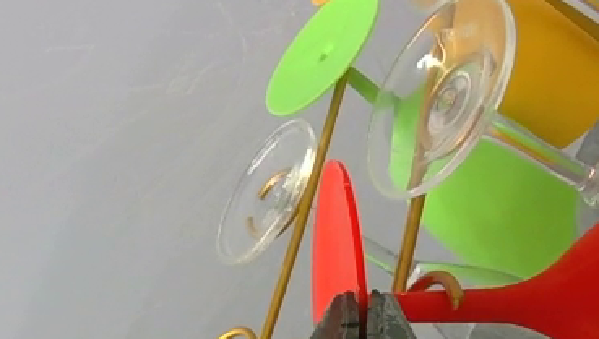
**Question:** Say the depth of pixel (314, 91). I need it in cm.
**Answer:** 31.4 cm

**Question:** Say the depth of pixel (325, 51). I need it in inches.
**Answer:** 13.0 in

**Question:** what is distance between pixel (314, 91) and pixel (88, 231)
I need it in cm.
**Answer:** 41.2 cm

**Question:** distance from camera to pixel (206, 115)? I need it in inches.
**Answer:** 26.3 in

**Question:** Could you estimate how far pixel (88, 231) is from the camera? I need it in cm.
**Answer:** 66.3 cm

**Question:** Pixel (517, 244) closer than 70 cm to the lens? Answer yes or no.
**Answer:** Yes

